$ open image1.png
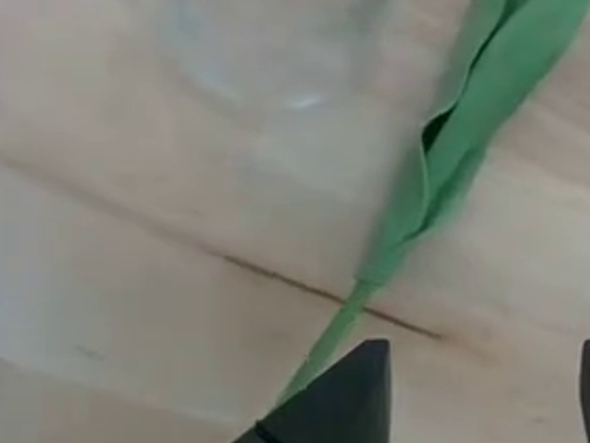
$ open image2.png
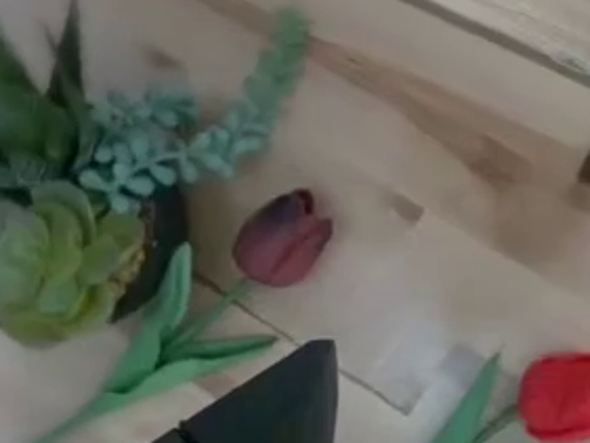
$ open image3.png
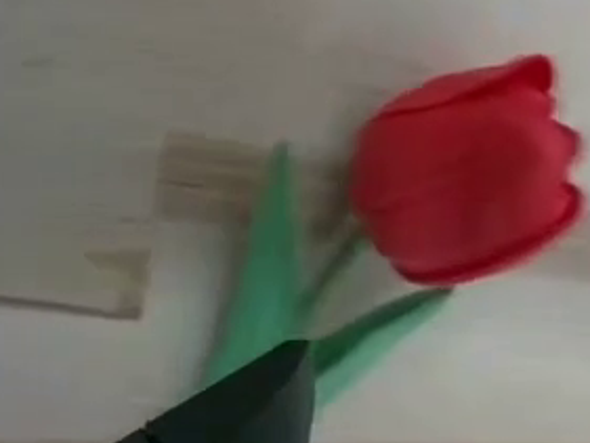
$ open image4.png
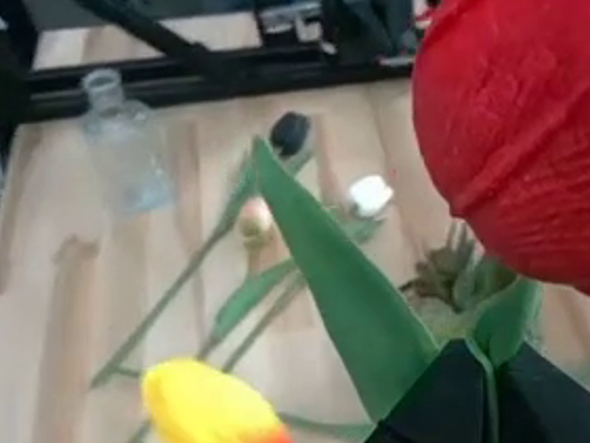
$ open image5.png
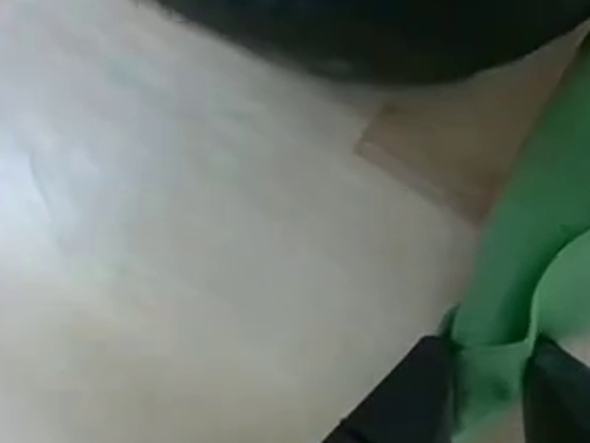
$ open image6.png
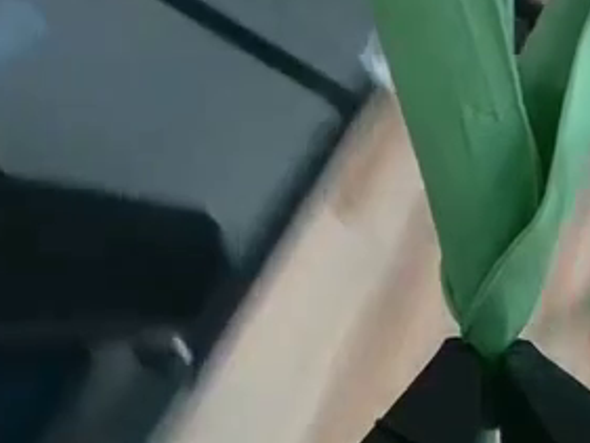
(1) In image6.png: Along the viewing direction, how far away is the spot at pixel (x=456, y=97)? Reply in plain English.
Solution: Looks like 10.1 centimetres.
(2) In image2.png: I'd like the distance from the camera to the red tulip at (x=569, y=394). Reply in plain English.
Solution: Depth: 28.0 centimetres.
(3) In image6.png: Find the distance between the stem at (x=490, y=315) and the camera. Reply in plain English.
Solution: The camera is 9.9 centimetres from the stem at (x=490, y=315).
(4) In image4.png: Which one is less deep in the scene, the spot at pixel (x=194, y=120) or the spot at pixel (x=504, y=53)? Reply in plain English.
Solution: The closer one is the spot at pixel (x=504, y=53).
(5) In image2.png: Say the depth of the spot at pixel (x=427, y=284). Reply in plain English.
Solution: The depth is 31.6 centimetres.
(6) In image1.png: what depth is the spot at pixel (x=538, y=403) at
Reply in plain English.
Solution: Looks like 17.6 centimetres.
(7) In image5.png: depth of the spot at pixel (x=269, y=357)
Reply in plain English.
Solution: Close to 12.5 centimetres.
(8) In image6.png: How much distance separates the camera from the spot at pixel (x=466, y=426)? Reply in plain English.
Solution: Approximately 7.2 centimetres.
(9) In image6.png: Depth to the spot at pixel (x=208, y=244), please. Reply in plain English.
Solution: Maybe 42.4 centimetres.
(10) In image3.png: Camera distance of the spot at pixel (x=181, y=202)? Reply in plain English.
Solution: It's 15.1 centimetres away.
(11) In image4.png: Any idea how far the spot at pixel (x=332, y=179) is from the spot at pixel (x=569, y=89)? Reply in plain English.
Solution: Somewhere around 60.7 centimetres.
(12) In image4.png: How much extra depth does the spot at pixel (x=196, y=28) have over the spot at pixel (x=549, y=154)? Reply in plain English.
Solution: Looks like 81.9 centimetres.
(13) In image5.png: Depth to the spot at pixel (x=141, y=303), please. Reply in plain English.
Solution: It's 13.2 centimetres away.
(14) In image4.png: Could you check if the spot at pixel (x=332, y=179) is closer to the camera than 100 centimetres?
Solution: yes
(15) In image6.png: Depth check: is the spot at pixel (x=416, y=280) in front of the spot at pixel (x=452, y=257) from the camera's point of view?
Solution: no
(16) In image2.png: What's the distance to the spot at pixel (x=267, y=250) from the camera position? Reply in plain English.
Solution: Roughly 31.0 centimetres from the viewpoint.
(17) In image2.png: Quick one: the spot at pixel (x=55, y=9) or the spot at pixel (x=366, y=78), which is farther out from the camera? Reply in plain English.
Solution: The spot at pixel (x=55, y=9), I'd say.
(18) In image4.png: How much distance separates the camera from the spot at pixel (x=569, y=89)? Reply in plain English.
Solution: 7.5 centimetres, roughly.
